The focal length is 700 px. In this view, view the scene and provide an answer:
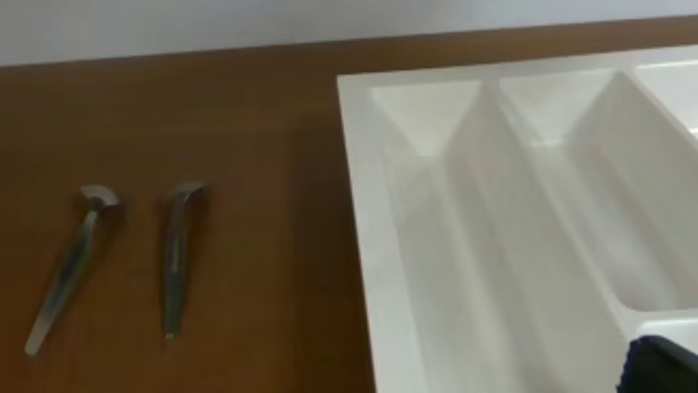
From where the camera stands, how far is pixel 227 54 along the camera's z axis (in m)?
0.61

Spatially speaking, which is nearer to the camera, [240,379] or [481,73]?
[240,379]

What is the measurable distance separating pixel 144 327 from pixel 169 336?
0.01 metres

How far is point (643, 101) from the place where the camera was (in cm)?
41.3

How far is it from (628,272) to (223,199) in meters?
0.23

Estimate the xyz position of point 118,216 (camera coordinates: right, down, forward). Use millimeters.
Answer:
(-141, 12, 417)

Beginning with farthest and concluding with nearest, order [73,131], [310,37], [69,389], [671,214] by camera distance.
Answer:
1. [310,37]
2. [73,131]
3. [671,214]
4. [69,389]

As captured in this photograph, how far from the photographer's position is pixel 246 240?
396 mm

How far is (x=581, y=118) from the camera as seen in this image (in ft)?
1.48

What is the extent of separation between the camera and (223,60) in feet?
1.98

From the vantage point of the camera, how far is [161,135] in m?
0.50

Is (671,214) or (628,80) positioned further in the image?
(628,80)

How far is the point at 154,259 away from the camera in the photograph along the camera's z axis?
383mm

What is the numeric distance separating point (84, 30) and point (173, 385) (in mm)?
411

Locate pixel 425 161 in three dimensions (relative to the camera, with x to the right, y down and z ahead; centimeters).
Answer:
(4.8, -2.3, 45.1)

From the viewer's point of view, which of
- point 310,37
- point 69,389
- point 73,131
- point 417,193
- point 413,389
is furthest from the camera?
point 310,37

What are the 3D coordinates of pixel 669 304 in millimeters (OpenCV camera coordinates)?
(153, 51, 349)

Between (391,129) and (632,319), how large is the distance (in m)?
0.21

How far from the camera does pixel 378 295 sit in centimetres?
28.2

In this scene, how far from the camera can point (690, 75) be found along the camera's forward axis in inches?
17.24

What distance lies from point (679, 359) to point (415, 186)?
344 mm

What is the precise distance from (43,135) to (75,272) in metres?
0.17

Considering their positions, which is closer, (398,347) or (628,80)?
(398,347)
